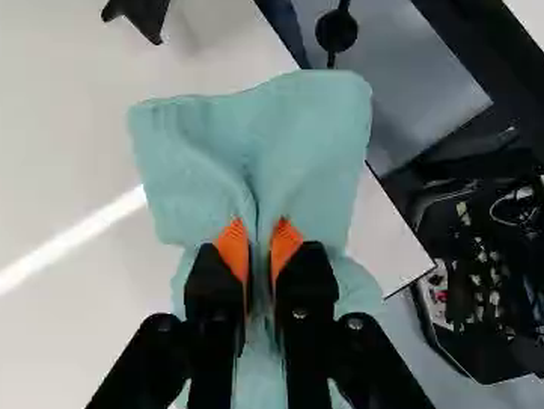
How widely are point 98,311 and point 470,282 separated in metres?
0.911

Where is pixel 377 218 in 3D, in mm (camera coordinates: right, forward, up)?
(109, 378, -13)

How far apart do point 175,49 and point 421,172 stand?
90.4 cm

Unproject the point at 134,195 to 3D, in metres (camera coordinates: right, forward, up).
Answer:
(-0.150, 0.389, 0.010)

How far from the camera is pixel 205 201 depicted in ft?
0.678

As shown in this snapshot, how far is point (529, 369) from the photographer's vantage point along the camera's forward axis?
1013mm

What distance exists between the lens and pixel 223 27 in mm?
377

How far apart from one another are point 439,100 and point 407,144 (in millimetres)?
171

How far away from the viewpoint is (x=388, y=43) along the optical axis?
1.129 m

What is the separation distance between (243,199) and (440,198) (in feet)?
3.147

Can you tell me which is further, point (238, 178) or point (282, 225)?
point (238, 178)

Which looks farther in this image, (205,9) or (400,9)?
(400,9)

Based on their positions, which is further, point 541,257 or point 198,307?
point 541,257

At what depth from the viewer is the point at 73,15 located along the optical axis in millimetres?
383

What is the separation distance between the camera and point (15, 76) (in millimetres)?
389

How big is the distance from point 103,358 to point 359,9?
3.834 feet

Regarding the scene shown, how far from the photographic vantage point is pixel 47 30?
0.385 meters

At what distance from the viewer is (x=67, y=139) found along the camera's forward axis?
0.390m

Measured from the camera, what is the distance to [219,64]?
37.9 centimetres

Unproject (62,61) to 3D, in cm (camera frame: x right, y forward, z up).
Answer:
(-24.0, 38.6, 16.4)

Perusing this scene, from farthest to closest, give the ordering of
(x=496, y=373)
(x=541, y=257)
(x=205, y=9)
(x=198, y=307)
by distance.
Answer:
(x=496, y=373)
(x=541, y=257)
(x=205, y=9)
(x=198, y=307)

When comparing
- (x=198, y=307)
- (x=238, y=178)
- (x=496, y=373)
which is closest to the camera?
(x=198, y=307)

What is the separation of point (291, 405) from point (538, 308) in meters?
1.100
